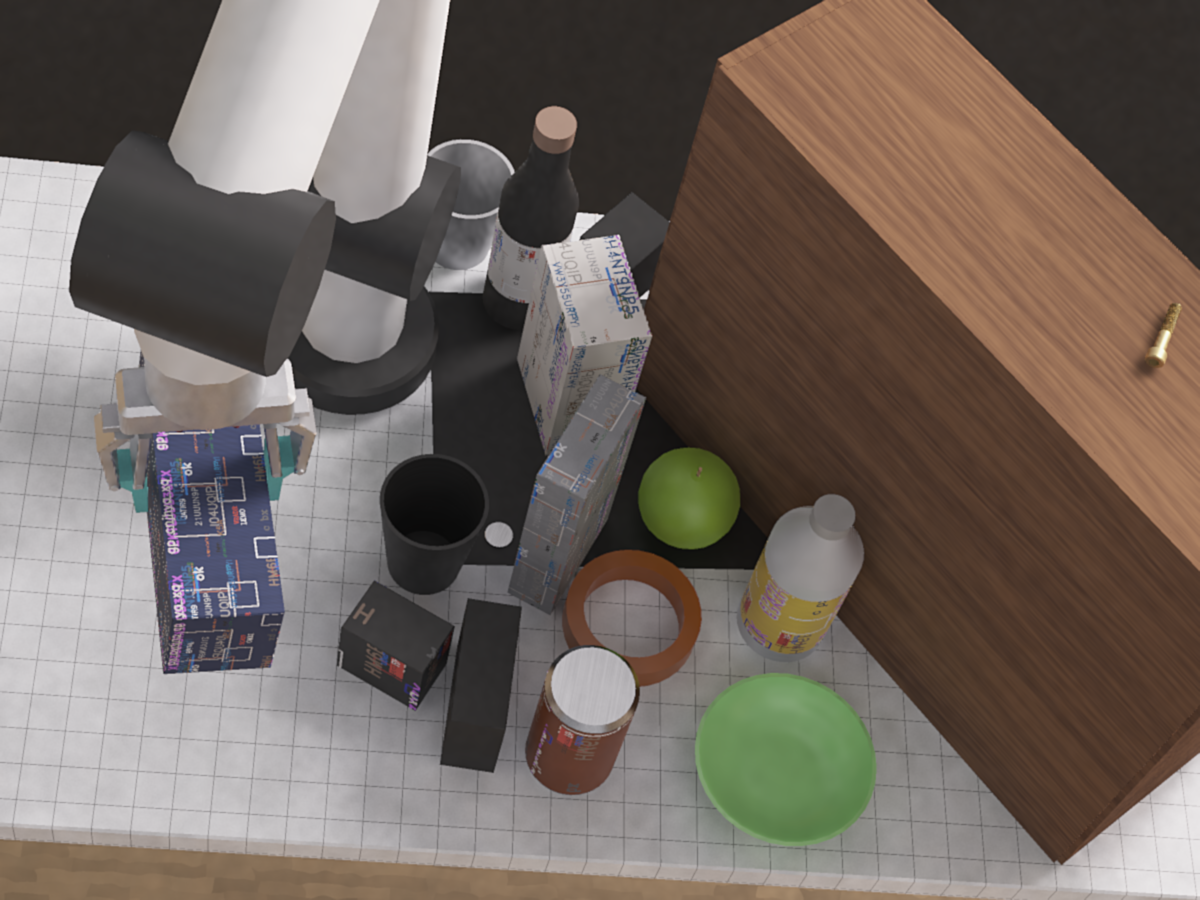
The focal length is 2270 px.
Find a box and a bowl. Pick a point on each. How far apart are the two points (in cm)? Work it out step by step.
Box: at (394, 645), depth ≈ 160.8 cm
Bowl: at (785, 759), depth ≈ 167.6 cm
Difference in the image plane ≈ 29.7 cm
Depth difference = 167.6 − 160.8 = 6.8 cm
Straight-line distance = √(difference in the image plane² + depth difference²) = √(29.7² + 6.8²) = 30.5 cm
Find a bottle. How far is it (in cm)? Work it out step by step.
Position in the image: (801, 580)
Edge pixels: (761, 556), (844, 597)
Size in the image = √((844 − 761)² + (597 − 556)²) = 93 px
Real size ≈ 6.7 cm
Distance from the camera = focal length × real size ÷ size in the image = 2270 × 6.7 ÷ 93 = 163.5 cm
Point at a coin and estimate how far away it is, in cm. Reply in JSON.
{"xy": [498, 535], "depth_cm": 173.6}
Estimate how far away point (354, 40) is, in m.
1.240
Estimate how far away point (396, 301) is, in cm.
171.1
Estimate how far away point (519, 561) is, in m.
1.667
